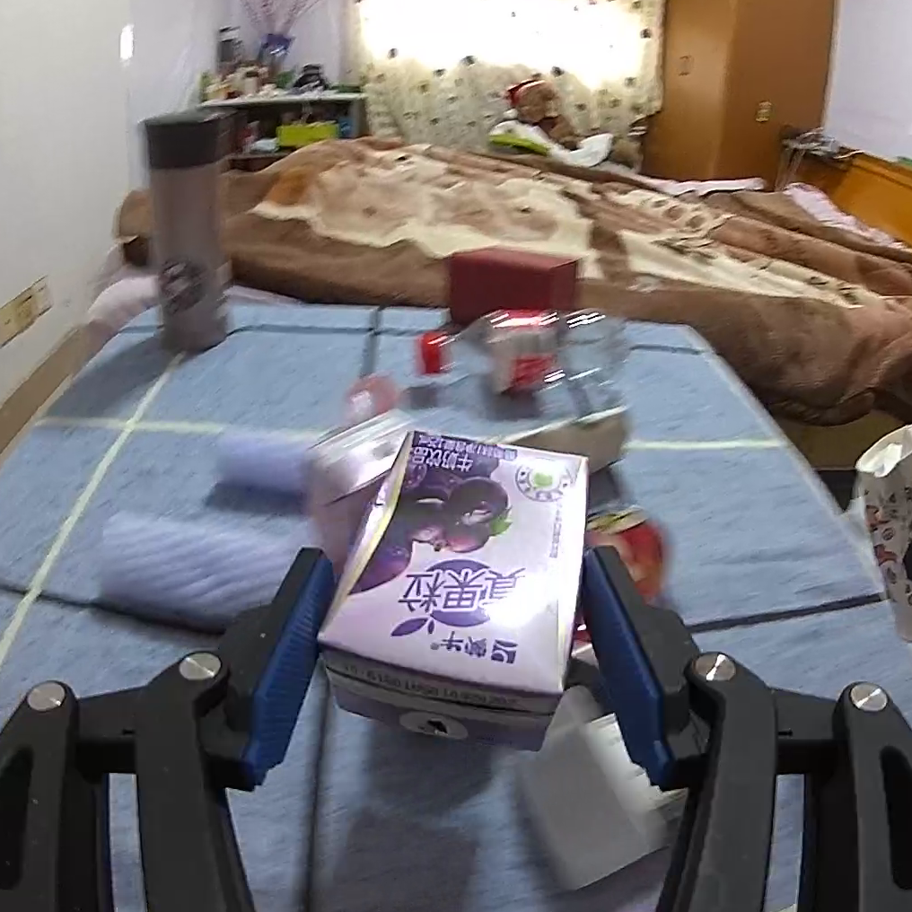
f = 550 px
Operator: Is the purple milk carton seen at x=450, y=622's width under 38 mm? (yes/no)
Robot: no
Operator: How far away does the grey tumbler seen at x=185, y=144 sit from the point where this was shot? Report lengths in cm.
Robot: 33.9
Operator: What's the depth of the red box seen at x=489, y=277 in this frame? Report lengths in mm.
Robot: 459
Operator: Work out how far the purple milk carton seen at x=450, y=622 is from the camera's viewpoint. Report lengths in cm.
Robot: 10.3
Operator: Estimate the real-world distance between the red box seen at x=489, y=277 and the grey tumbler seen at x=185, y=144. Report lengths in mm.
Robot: 272
